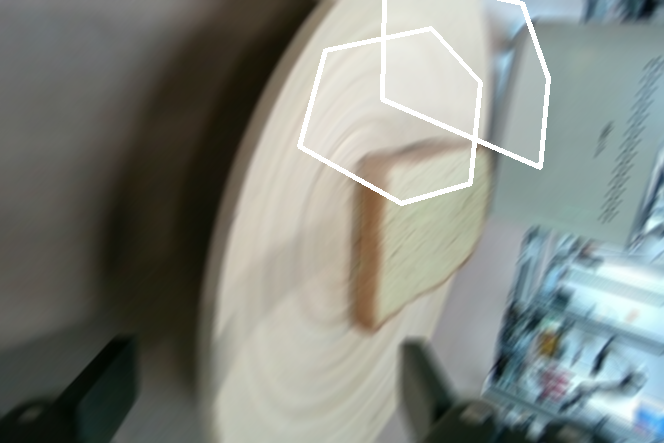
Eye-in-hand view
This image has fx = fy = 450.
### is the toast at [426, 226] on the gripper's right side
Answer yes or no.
yes

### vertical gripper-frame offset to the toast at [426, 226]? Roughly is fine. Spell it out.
three centimetres up

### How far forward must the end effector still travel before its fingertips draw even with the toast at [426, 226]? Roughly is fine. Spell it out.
twelve centimetres

